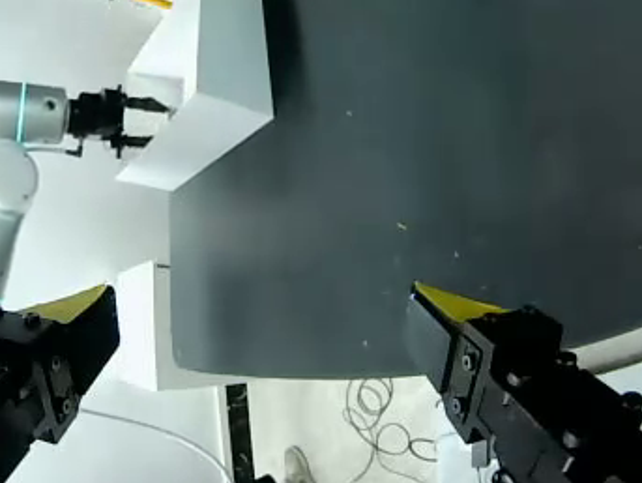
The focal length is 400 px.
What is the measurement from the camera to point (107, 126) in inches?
21.50

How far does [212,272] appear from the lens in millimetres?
689

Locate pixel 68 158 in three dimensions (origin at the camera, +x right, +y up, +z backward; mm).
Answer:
(-1052, 309, -1388)

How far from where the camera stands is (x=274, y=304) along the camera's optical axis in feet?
1.836

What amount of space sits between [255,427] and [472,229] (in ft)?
5.667

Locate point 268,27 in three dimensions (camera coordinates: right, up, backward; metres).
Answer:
(-0.088, 0.380, -0.628)

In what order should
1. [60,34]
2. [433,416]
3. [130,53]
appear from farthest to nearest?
[130,53], [60,34], [433,416]

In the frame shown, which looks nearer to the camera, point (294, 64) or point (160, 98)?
point (294, 64)

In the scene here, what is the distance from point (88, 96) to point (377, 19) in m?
0.465

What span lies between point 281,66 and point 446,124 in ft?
1.078

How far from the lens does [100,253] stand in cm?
146.1

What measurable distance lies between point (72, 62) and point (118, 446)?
1.741 metres

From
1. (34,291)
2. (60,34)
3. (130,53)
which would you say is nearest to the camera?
(34,291)

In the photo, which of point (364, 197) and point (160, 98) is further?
point (160, 98)

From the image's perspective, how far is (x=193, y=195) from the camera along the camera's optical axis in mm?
766

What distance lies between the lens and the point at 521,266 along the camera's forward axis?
1.053ft

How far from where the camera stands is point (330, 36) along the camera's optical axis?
1.684 feet

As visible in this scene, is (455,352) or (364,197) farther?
(364,197)

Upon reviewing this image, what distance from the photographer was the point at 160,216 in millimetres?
1670

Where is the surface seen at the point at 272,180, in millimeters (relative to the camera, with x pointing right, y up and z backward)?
(-73, 91, -585)

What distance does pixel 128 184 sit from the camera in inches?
62.02

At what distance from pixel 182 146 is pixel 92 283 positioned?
1.095 m

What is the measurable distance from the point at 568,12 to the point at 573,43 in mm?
34
